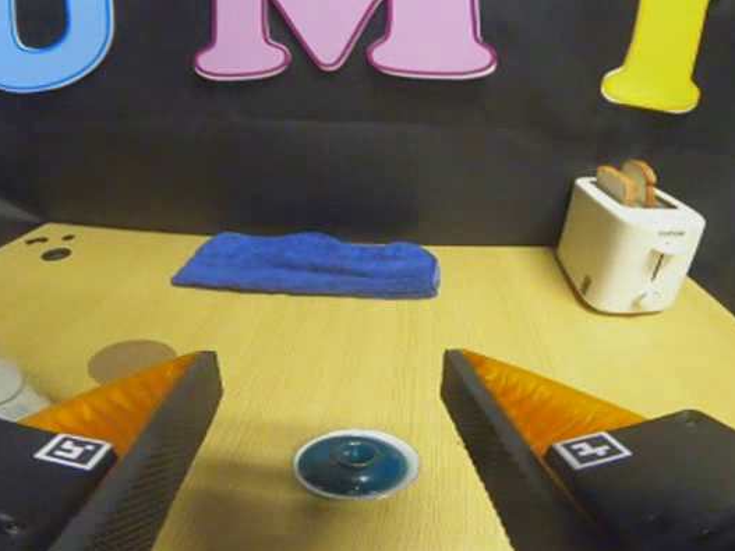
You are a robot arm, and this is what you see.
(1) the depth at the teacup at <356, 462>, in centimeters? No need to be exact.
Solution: about 30 centimeters
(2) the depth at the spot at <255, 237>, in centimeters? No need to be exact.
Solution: about 62 centimeters
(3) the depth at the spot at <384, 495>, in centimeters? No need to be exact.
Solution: about 29 centimeters
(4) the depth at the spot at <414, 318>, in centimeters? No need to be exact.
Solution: about 51 centimeters
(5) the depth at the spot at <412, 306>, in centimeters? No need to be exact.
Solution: about 53 centimeters
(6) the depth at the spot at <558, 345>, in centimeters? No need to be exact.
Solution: about 46 centimeters
